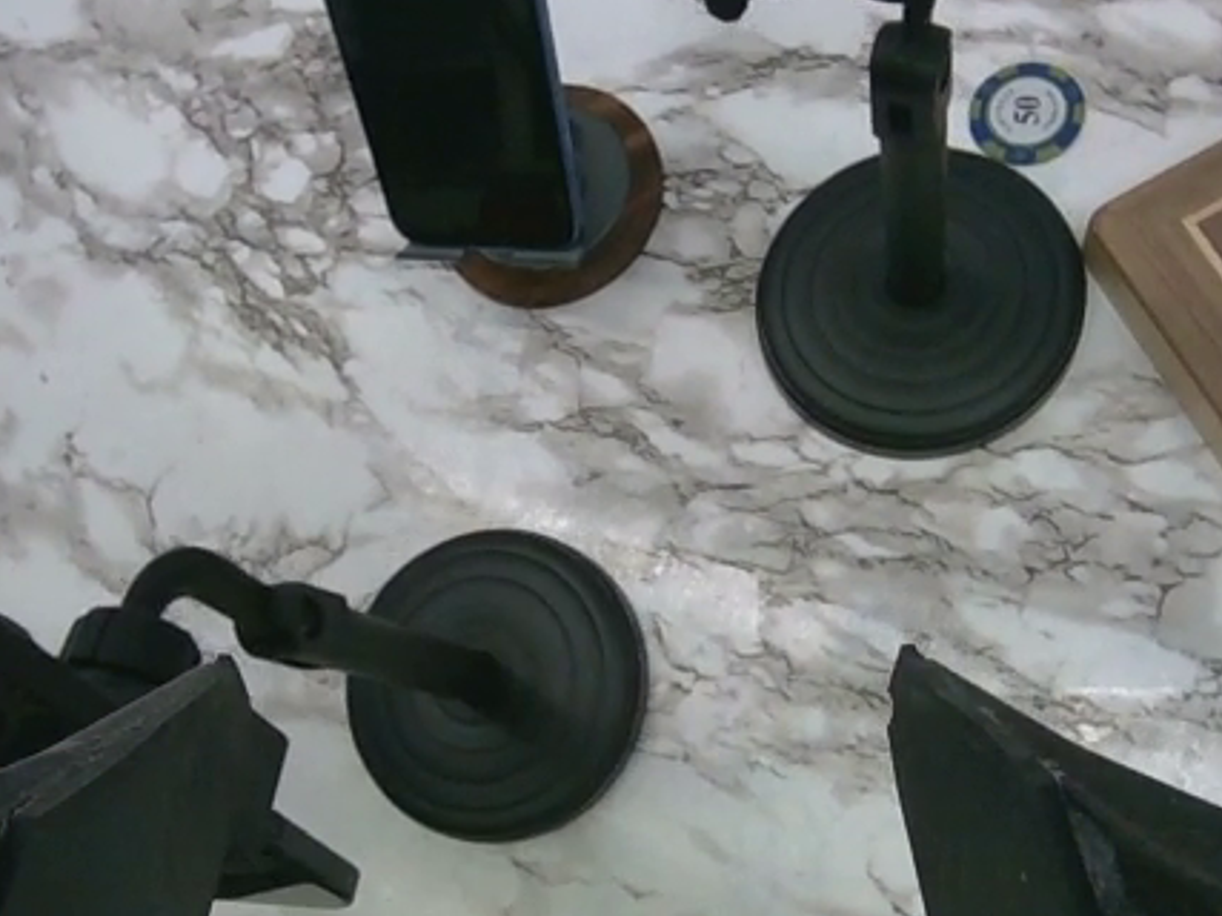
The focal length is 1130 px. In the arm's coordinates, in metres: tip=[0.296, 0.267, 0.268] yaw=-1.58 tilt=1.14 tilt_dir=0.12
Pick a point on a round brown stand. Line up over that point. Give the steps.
Round brown stand: pixel (510, 284)
Going straight down, the gripper lands at: (785, 777)
Offset right in the image ≈ -0.097 m
Offset up in the image ≈ 0.190 m
Image right, in the arm's axes = (cos(yaw), sin(yaw)) = (cos(-1.58), sin(-1.58)) = (-0.009, -1.000)
Image up, in the arm's axes = (-sin(yaw), cos(yaw)) = (1.000, -0.009)
Move = offset right × image right + offset up × image up = -0.097 × (-0.009, -1.000) + 0.190 × (1.000, -0.009) = (0.191, 0.095) m
Target = tip + move = (0.296, 0.267) + (0.191, 0.095) = (0.487, 0.362) m
Distance to move = √(0.191² + 0.095²) = 0.213 m
Lined up before the move (within 0.02 m)? 0.213 ≥ 0.02, so no
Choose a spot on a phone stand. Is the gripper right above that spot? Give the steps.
Phone stand: pixel (613, 147)
Going straight down, the gripper lands at: (785, 777)
Offset right in the image ≈ -0.052 m
Offset up in the image ≈ 0.239 m
Image right, in the arm's axes = (cos(yaw), sin(yaw)) = (cos(-1.58), sin(-1.58)) = (-0.009, -1.000)
Image up, in the arm's axes = (-sin(yaw), cos(yaw)) = (1.000, -0.009)
Move = offset right × image right + offset up × image up = -0.052 × (-0.009, -1.000) + 0.239 × (1.000, -0.009) = (0.239, 0.050) m
Target = tip + move = (0.296, 0.267) + (0.239, 0.050) = (0.535, 0.317) m
Distance to move = √(0.239² + 0.050²) = 0.244 m
Lined up (within 0.02 m)? 0.244 ≥ 0.02, so no
